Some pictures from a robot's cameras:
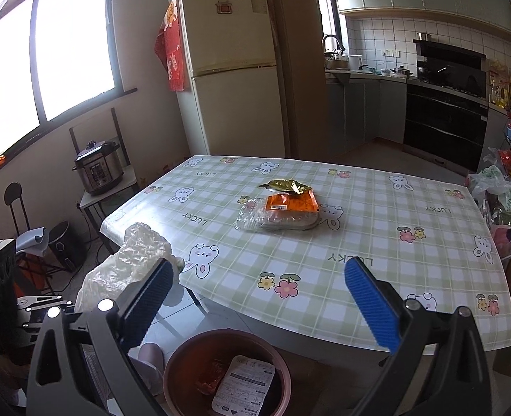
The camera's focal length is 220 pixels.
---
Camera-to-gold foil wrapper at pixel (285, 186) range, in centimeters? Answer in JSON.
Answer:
{"answer_cm": 53.5}
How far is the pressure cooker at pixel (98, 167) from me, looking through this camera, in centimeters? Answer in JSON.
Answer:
{"answer_cm": 89.7}
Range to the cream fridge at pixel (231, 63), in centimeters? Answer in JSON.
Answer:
{"answer_cm": 84.8}
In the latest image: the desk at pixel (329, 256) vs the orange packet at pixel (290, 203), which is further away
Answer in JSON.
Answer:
{"answer": "orange packet"}
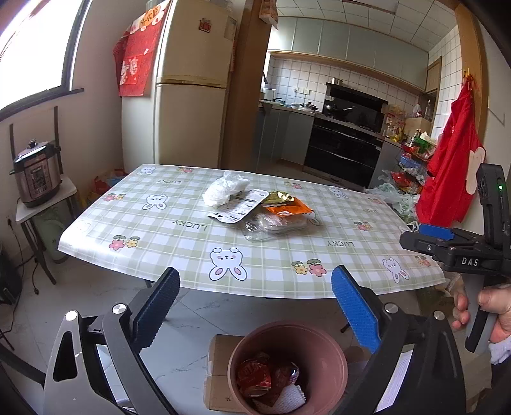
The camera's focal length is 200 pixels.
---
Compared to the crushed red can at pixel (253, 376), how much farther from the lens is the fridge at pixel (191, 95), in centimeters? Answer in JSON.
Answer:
{"answer_cm": 46.7}
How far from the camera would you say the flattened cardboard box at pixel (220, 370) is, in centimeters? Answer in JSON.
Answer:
{"answer_cm": 46.3}
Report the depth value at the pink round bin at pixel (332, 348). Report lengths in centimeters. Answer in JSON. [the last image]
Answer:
{"answer_cm": 35.2}
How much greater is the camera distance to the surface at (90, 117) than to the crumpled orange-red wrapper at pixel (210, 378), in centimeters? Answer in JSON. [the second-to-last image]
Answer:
{"answer_cm": 58.9}
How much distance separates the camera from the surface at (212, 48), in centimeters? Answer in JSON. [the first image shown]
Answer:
{"answer_cm": 76.5}
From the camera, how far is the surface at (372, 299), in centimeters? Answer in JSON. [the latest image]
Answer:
{"answer_cm": 7.4}
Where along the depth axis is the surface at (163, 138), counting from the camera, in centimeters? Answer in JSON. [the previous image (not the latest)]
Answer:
{"answer_cm": 141.2}
